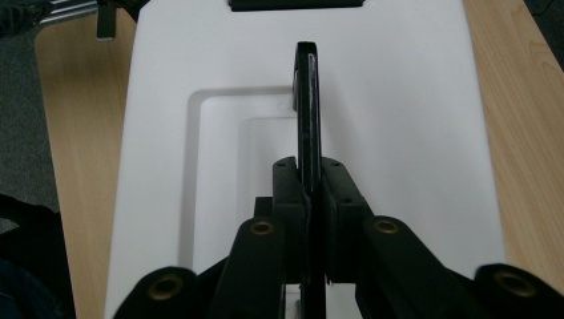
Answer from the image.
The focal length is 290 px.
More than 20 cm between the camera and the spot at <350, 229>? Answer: Nope
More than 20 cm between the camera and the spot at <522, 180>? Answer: Yep
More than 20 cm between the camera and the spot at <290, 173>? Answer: Nope
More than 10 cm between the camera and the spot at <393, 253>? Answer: Nope
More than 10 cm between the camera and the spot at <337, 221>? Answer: Nope
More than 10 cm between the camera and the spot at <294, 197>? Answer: Nope
